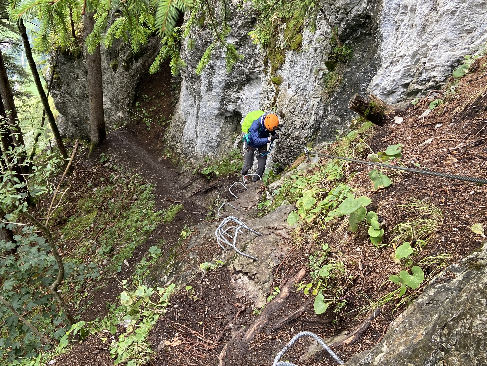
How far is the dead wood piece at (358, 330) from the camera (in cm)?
209.0
